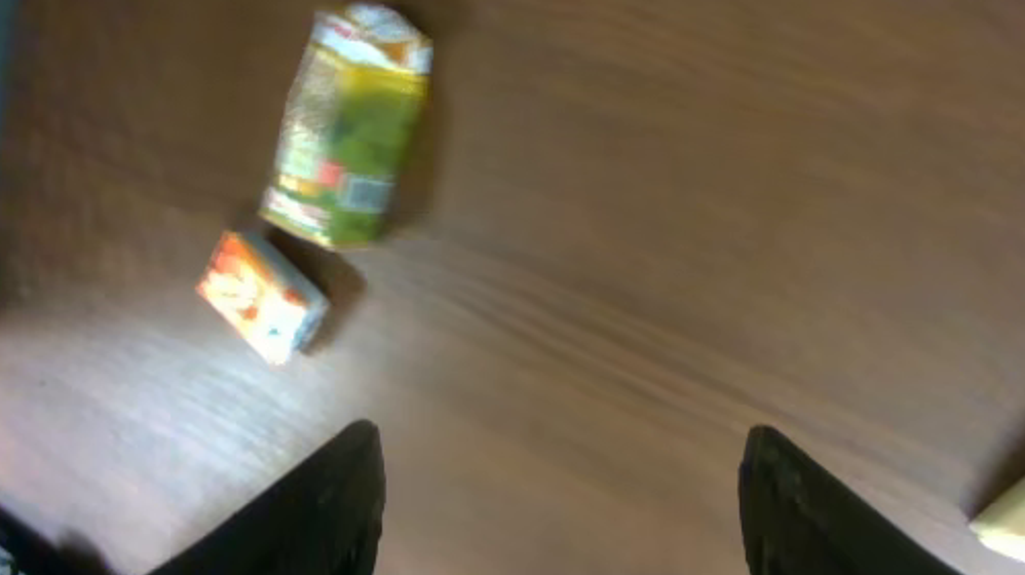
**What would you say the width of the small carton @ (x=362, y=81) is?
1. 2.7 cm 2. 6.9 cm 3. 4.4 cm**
2

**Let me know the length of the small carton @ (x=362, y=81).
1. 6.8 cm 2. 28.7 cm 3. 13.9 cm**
3

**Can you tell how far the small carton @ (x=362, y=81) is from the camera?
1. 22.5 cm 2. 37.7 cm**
2

